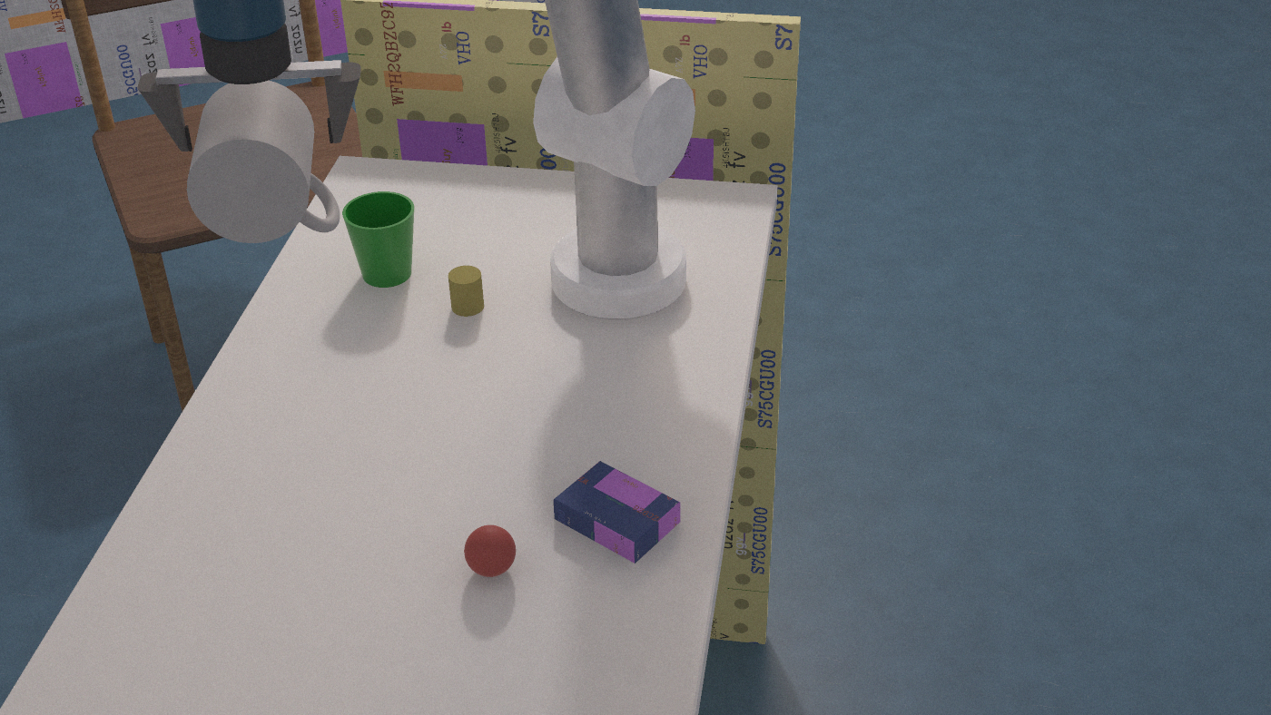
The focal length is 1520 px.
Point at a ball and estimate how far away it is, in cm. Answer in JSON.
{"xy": [489, 551], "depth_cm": 119.4}
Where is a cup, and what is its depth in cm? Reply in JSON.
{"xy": [381, 236], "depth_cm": 149.8}
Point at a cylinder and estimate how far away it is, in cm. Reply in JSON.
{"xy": [466, 290], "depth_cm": 148.5}
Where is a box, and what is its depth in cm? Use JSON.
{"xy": [617, 511], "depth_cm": 124.4}
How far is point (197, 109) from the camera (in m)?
2.705
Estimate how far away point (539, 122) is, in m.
1.420
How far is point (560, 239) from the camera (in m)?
1.548
